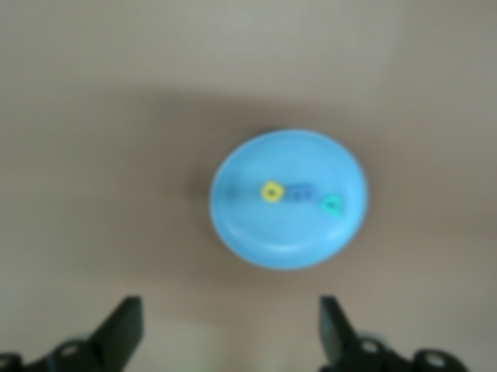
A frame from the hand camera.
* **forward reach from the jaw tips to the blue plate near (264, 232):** 25.8 cm
